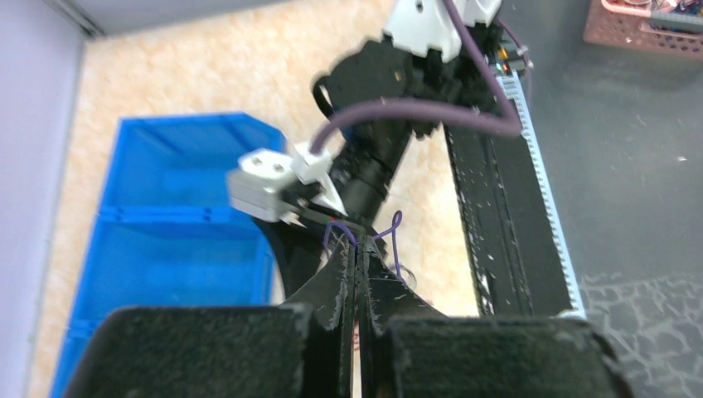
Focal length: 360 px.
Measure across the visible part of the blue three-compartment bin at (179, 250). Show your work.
Physical size ~ 25.4 cm
Opposite edges: (91, 240), (270, 288)
Apparent size = sqrt((270 - 91)**2 + (288 - 240)**2) = 185 px
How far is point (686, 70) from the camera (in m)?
0.546
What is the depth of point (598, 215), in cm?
50.7
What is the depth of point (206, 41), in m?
0.718
